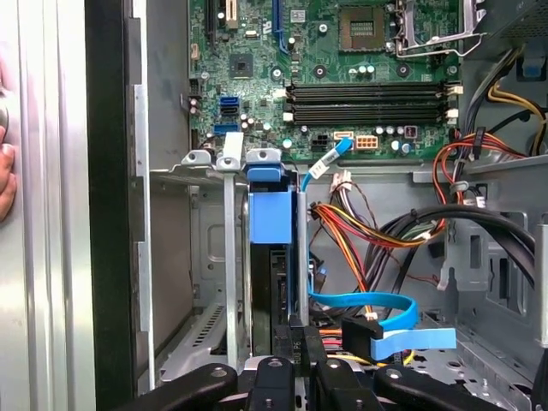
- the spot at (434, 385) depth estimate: 9.9 cm
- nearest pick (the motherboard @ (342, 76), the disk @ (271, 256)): The disk
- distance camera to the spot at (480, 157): 27.4 cm
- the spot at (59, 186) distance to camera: 33.7 cm
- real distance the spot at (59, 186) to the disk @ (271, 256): 27.2 cm
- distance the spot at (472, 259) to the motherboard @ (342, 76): 18.9 cm
